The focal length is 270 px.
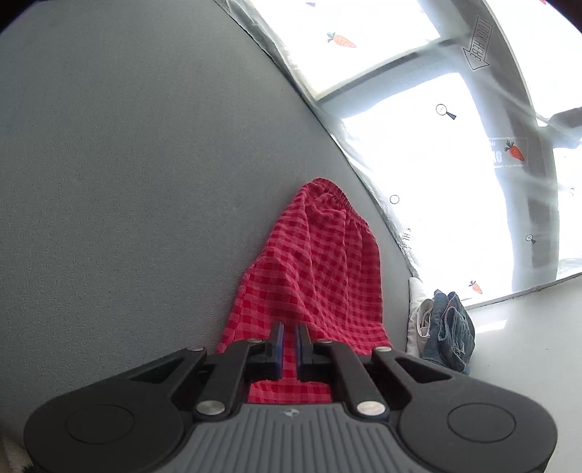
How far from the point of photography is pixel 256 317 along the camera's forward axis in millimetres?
244

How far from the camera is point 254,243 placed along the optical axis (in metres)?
0.296

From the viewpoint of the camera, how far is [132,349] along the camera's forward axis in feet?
0.537

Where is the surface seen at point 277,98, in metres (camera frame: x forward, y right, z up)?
(0.445, -0.025, 0.317)

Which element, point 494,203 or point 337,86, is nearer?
point 337,86

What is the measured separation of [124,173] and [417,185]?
2.195 ft

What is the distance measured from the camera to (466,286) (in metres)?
0.804

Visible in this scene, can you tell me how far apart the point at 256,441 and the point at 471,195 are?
0.770 metres

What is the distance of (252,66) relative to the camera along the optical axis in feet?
1.351

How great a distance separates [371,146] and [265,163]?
0.377 m

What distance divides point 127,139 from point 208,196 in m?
0.103

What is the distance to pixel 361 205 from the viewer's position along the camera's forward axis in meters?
0.615

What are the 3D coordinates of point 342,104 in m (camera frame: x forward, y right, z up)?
(0.545, 0.122, 0.377)

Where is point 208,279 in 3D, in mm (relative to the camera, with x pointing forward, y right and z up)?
(237, -73, -12)

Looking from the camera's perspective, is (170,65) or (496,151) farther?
(496,151)

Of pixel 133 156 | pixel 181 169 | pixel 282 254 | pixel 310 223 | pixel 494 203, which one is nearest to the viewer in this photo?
pixel 133 156

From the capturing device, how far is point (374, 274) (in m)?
0.422

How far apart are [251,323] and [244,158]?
207mm

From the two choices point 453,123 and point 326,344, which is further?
point 453,123

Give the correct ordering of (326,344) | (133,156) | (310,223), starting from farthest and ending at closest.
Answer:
(310,223) → (133,156) → (326,344)

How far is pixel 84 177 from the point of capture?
0.520 ft

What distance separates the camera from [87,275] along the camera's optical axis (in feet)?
0.493

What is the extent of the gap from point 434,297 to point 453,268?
0.220m
